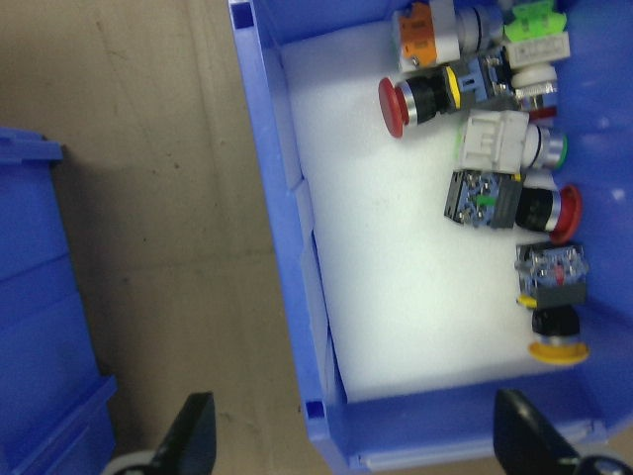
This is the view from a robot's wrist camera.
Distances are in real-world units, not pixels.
Say how far pixel (244, 288) is from pixel (421, 215).
About 0.149 m.
At what distance from the camera does pixel (516, 363) appear?
About 0.343 m.
How far is pixel (421, 215) from where the picture was taken?
About 0.329 m.
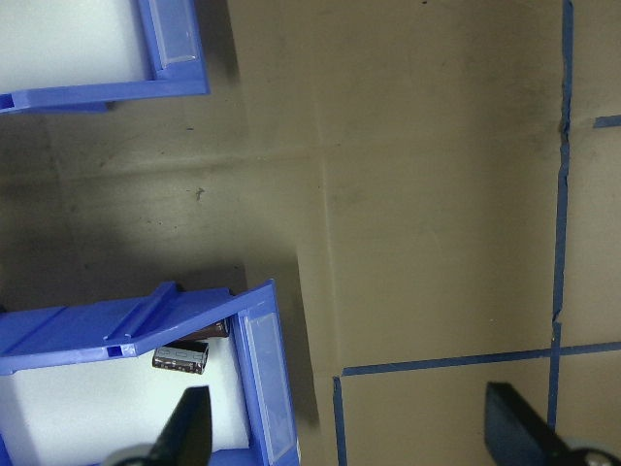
Say how far pixel (77, 402) is from pixel (389, 321).
About 0.333 m.
At what distance from the camera does pixel (564, 46) appear?
About 0.410 m.
How far is pixel (571, 382) from where the picture was taken?
About 0.495 m.
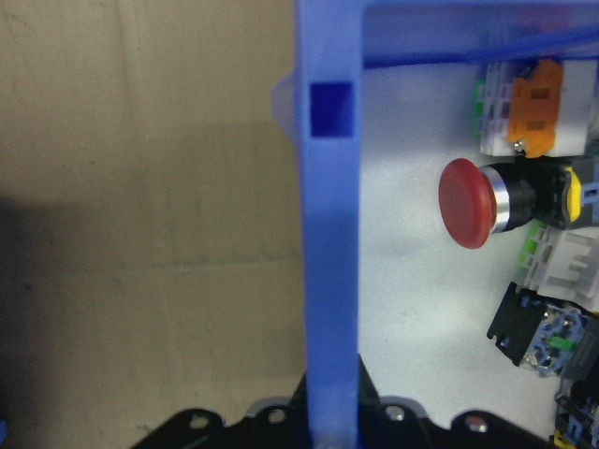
Say how far pixel (109, 192) is from pixel (269, 138).
About 0.115 m.
At what distance from the camera does pixel (227, 357) appear?
About 0.338 m.
How far is pixel (286, 362) from where the picture was taken?
About 0.339 m.
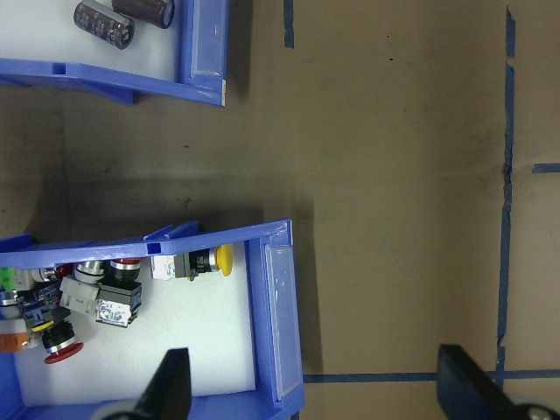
Say how far pixel (350, 387) is from pixel (294, 59).
About 0.377 m.
At what distance from the camera does pixel (294, 59) appear?
About 0.438 m.
How far is pixel (446, 330) from where the picture was taken?
About 0.466 m.
